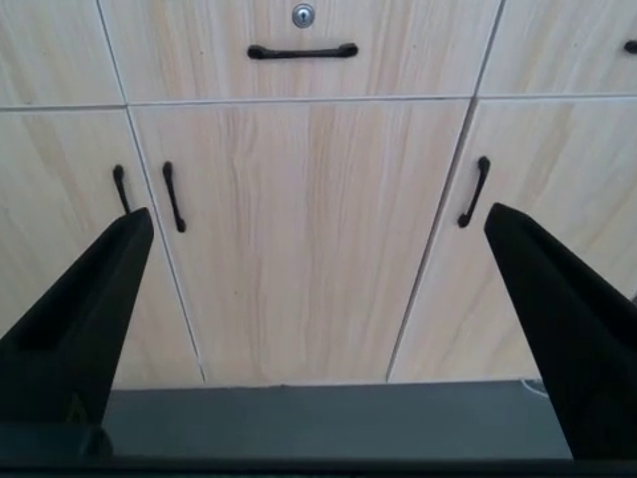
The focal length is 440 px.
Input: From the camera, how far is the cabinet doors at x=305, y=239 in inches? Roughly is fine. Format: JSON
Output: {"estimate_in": 28}
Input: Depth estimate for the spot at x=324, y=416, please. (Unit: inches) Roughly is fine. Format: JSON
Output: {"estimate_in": 42}
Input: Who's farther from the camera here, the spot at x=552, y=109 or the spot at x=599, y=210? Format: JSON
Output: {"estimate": "spot at x=599, y=210"}
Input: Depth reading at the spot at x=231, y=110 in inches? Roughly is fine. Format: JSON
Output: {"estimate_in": 21}
